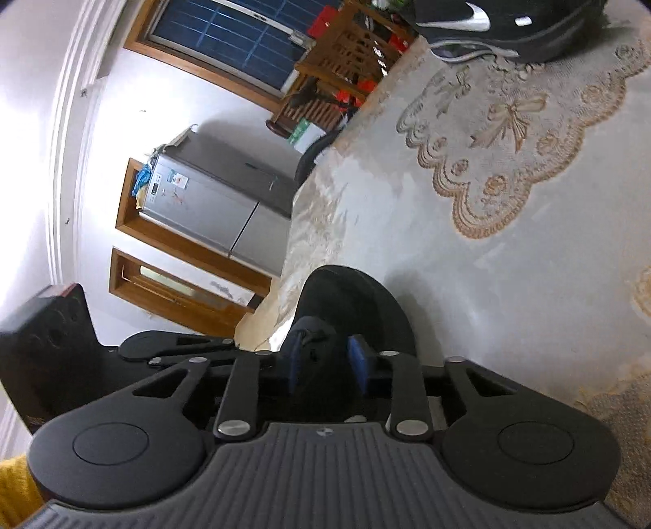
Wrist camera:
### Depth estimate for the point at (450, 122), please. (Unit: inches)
11.8 inches

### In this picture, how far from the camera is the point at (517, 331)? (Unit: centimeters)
15.2 centimeters

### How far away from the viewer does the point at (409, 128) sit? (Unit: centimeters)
38.4 centimeters

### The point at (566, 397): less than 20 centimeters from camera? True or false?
True

